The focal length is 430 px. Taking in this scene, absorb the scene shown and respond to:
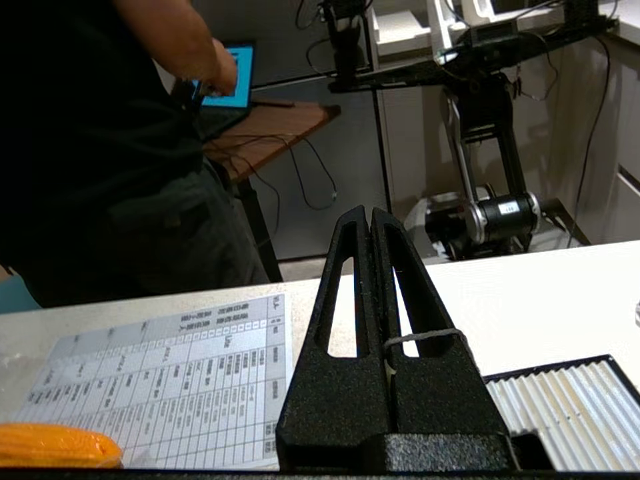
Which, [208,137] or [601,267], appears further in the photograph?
[208,137]

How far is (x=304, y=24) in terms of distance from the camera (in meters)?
1.236

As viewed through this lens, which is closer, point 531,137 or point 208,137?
point 208,137

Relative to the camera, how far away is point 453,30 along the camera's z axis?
1160 mm

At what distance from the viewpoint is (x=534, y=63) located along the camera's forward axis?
1.459 metres

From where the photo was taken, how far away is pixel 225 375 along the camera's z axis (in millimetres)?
439

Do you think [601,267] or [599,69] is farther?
[599,69]

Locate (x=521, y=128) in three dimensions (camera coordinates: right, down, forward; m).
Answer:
(0.750, -0.416, 1.598)

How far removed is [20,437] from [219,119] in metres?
0.966

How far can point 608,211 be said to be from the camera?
1.352m

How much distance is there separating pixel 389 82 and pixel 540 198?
95.3cm

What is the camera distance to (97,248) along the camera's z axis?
0.665 meters

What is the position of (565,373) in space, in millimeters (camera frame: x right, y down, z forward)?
(121, 66, 209)

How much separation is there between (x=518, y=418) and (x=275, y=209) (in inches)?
66.94

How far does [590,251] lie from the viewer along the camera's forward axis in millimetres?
478

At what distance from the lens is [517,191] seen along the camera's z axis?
121.1 cm

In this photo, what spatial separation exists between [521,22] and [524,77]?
0.310 metres

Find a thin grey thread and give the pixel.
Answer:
(425, 335)
